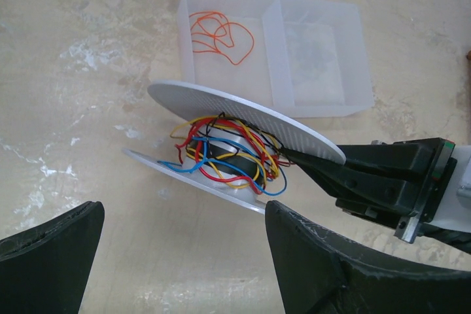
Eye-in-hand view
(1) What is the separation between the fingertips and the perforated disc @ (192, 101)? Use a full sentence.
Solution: The separation between the fingertips and the perforated disc @ (192, 101) measures 4.6 inches.
